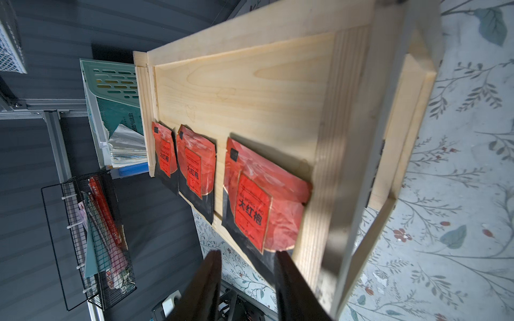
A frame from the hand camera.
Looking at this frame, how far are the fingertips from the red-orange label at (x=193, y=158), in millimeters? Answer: About 128 mm.
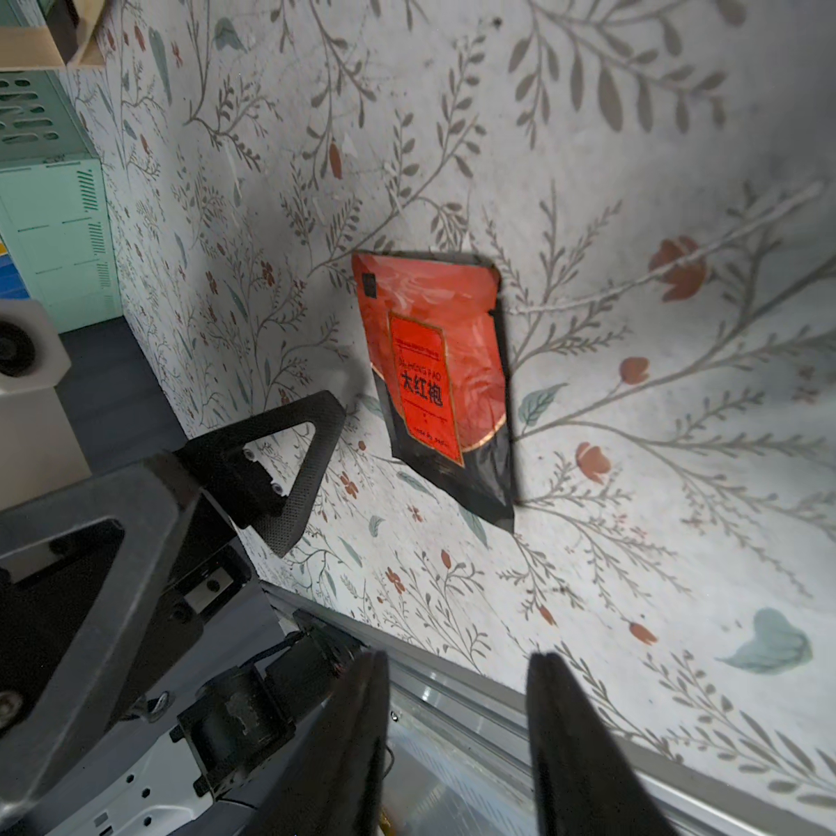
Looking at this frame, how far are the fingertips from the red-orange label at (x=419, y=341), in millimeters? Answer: About 104 mm.
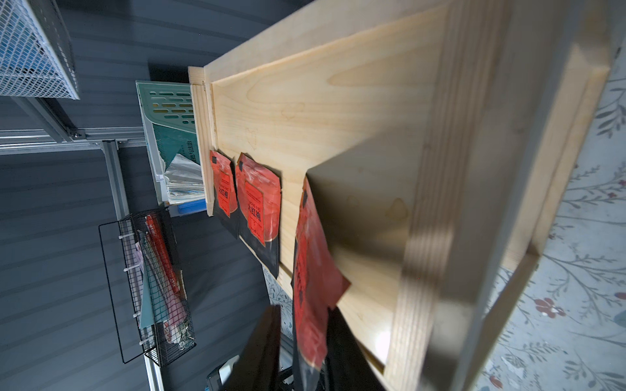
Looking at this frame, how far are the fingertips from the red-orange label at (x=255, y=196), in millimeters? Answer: About 113 mm.
